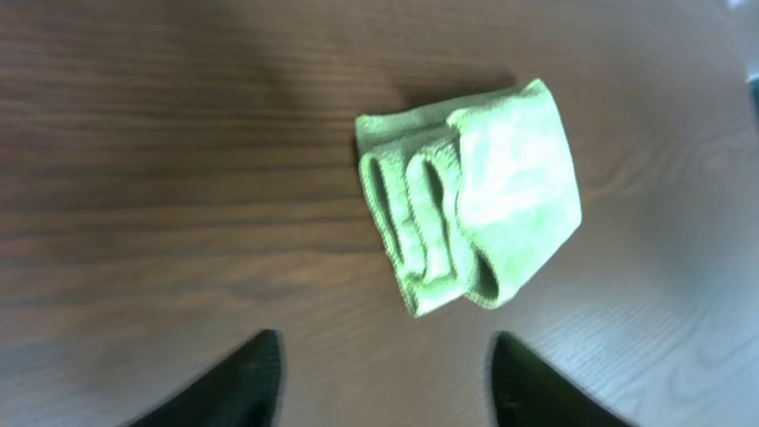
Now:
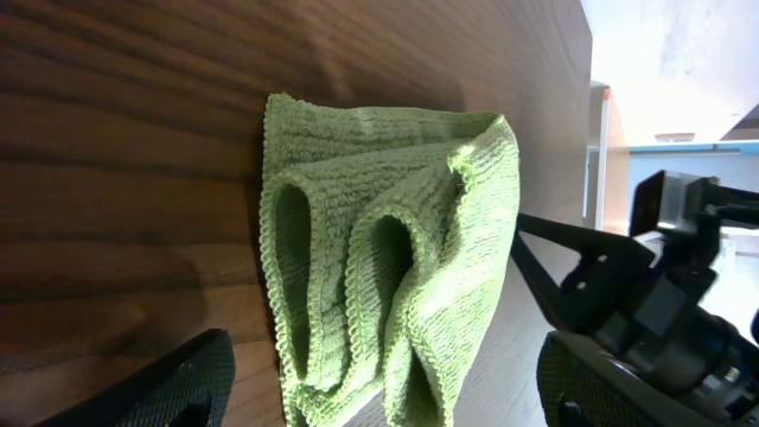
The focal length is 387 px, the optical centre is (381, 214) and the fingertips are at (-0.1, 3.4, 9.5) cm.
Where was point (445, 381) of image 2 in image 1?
[506, 268]
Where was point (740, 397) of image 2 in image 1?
out of view
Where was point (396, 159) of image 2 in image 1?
[439, 131]
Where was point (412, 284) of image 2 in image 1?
[444, 196]
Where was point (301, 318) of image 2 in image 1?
[393, 229]
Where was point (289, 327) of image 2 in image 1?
[391, 239]
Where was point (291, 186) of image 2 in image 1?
[372, 159]
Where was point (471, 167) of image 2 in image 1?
[463, 120]
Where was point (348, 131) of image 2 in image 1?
[405, 124]
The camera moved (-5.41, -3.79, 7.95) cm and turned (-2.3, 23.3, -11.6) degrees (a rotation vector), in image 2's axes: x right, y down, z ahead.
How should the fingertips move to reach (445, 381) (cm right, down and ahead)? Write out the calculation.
Same point in image 1: (506, 268)
Lens distortion: small
Without the rotation = (506, 268) rotated by (2.3, -23.3, 11.6) degrees = (334, 258)
Disparity in y = 258 - 381 = -123 px
Pixels from centre = 258 - 214 = 44 px
Depth = (focal length × move down - pixels from centre × move ahead) / disparity = (387 × (-3.79) - 44 × 7.95) / (-123) = (-1466.73 - 349.8) / (-123) = -1816.53 / (-123) = 14.8 cm
Right of the camera = (x - centre x) × depth / focal length = (445 - 381) × 14.8 / 387 = 2.4 cm
Down from the camera = (y - centre y) × depth / focal length = (381 - 214) × 14.8 / 387 = 6.4 cm
From the fingertips = (right, down, depth) - fingertips = (2.4, 6.4, 14.8) - (-0.1, 3.4, 9.5) = (2.5, 3.0, 5.3) cm
Between the fingers? no
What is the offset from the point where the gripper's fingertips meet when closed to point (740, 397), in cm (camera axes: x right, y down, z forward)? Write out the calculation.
Same point in image 1: out of view, so can't triangulate
Depth by eye ≈ 19.9 cm
Right of the camera ≈ 18.7 cm
Down from the camera ≈ 9.6 cm
From the fingertips = (right, down, depth) - fingertips = (18.7, 9.6, 19.9) - (-0.1, 3.4, 9.5) = (18.8, 6.2, 10.4) cm
Between the fingers? no
